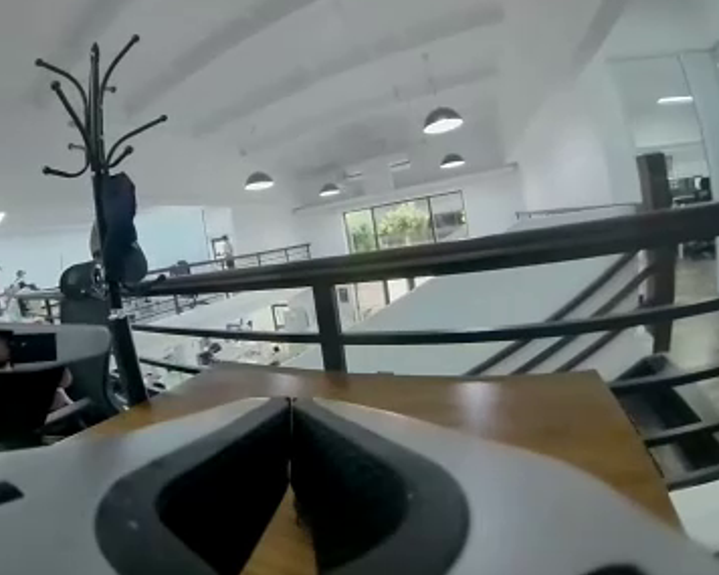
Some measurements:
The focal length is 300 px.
How far from pixel (128,35) is pixel (404,13) (cm)? Reply in plain English. About 340cm, straight-line.
Does pixel (101,396) or pixel (463,400) sit farther from the camera? Reply in plain English. Pixel (101,396) is the farther one.
how far away is pixel (390,7) from the camera in this shot
In cm, please. Reply in plain English. Close to 291cm.
depth from camera for pixel (128,35)
In cm, please. Reply in plain English. It's about 206cm away.
What distance is pixel (552,350) from the camera at (cm)? Reply in plain English. I'd say 202cm.
How far away from the viewer does pixel (491,406) sit (cm)? Reply in plain English. Somewhere near 56cm.
What's the range from the camera to pixel (404,13) (cm)? Reply in plain English. I'd estimate 305cm.
How far is pixel (101,396) from pixel (463,400) (cm)? Reply in plain English. It comes to 133cm.
